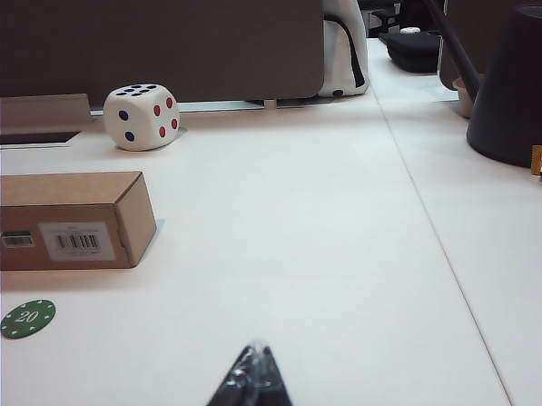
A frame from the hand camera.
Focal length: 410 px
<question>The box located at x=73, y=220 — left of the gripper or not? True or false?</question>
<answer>true</answer>
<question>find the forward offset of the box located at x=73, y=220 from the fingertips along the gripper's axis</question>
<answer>roughly 22.0 centimetres</answer>
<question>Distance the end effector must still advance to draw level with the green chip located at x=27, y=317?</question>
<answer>roughly 15.6 centimetres</answer>
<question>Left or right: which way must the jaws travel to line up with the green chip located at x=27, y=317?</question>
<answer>left</answer>
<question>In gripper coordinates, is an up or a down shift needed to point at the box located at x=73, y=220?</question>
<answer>down</answer>
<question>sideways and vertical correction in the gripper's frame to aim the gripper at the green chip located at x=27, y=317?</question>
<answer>left: 20.4 centimetres, then down: 17.4 centimetres</answer>
